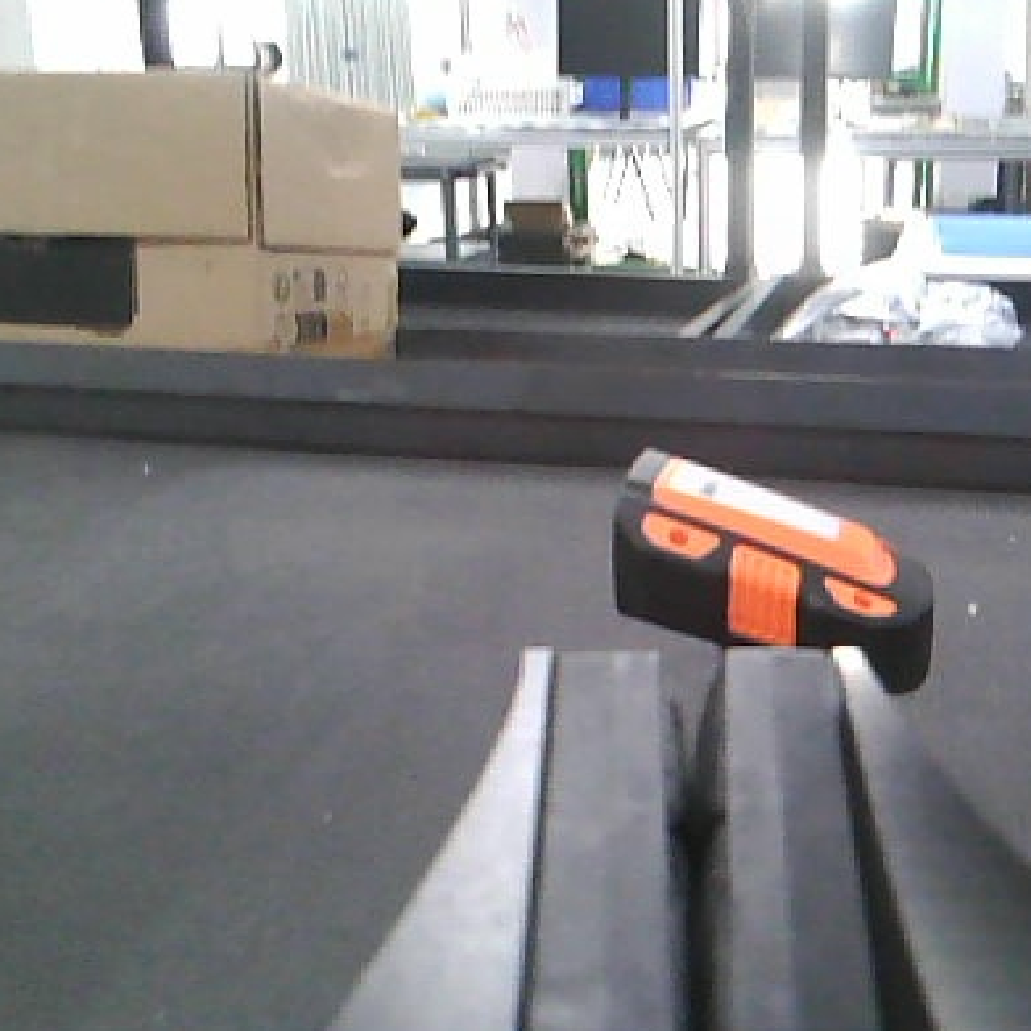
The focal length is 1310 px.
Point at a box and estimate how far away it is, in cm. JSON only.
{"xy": [167, 209], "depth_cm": 104.4}
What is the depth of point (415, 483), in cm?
96.1
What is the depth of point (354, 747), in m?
0.600
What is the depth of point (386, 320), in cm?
127.5
